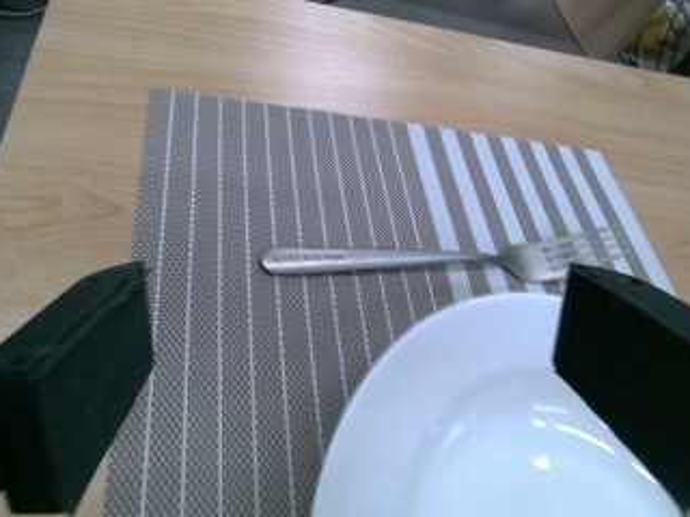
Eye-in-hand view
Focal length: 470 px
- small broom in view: no
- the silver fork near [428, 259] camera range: 23.6 centimetres
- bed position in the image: not in the image
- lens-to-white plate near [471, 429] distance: 18.4 centimetres
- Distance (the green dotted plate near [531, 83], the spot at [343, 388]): not visible
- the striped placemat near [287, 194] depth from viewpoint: 23.7 centimetres
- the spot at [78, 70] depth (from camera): 24.0 centimetres
